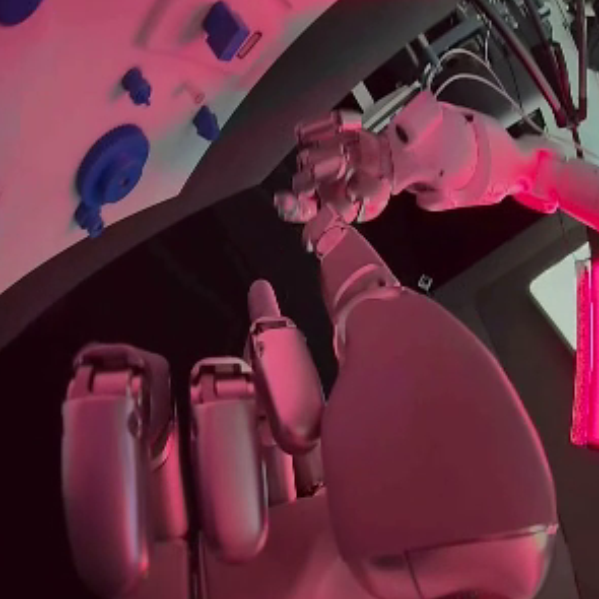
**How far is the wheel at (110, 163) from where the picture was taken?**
That's 6.6 in.

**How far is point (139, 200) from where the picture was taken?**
That's 10.6 in.

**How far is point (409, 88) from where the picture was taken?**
That's 51.6 in.

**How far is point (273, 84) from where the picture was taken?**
That's 11.9 in.

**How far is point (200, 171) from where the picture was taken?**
That's 14.5 in.

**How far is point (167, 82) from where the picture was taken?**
That's 6.6 in.

